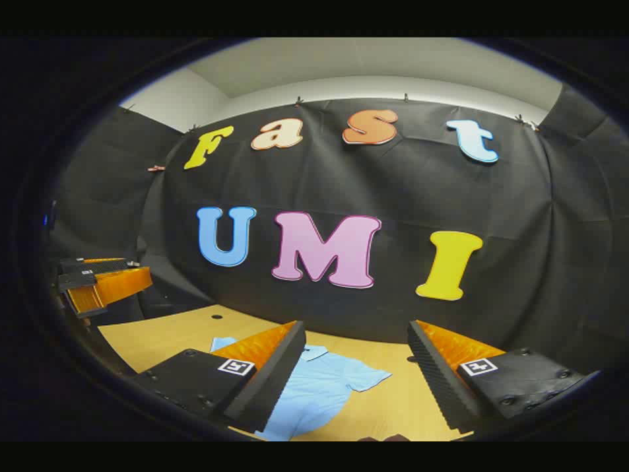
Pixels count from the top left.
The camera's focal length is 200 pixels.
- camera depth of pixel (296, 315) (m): 0.766
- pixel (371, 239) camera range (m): 0.636
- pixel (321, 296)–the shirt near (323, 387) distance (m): 0.390
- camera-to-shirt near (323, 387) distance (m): 0.407
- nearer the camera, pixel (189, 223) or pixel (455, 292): pixel (455, 292)
